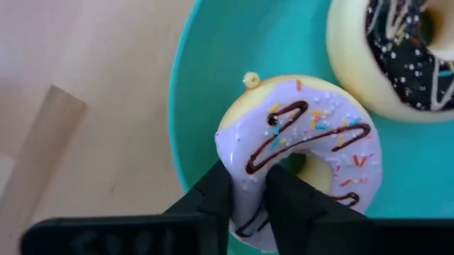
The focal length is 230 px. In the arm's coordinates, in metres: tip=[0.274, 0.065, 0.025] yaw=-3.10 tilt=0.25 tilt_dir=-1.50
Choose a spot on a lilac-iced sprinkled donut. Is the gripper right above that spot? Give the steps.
Lilac-iced sprinkled donut: at (311, 134)
Going straight down, the gripper lands at: (250, 170)
Error right in the picture ≈ 0.022 m
Error up in the picture ≈ 0.019 m
Picture right, in the arm's axes = (cos(yaw), sin(yaw)) = (cos(-3.10), sin(-3.10)) = (-0.999, -0.042)
Picture up, in the arm's axes = (-sin(yaw), cos(yaw)) = (0.042, -0.999)
Move = error right · picture right + error up · picture up = 0.022 · (-0.999, -0.042) + 0.019 · (0.042, -0.999) = (-0.021, -0.020) m
Goal = tip + move = (0.274, 0.065) + (-0.021, -0.020) = (0.253, 0.045) m
Distance to move = √((-0.021)² + (-0.020)²) = 0.029 m
Lined up (within 0.02 m)? 0.029 ≥ 0.02, so no
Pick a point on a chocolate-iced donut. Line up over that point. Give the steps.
Chocolate-iced donut: at (397, 57)
Going straight down, the gripper lands at: (250, 170)
Error right in the picture ≈ 0.059 m
Error up in the picture ≈ 0.051 m
Picture right, in the arm's axes = (cos(yaw), sin(yaw)) = (cos(-3.10), sin(-3.10)) = (-0.999, -0.042)
Picture up, in the arm's axes = (-sin(yaw), cos(yaw)) = (0.042, -0.999)
Move = error right · picture right + error up · picture up = 0.059 · (-0.999, -0.042) + 0.051 · (0.042, -0.999) = (-0.057, -0.053) m
Goal = tip + move = (0.274, 0.065) + (-0.057, -0.053) = (0.217, 0.012) m
Distance to move = √((-0.057)² + (-0.053)²) = 0.078 m
Lined up already (within 0.02 m)? 0.078 ≥ 0.02, so no
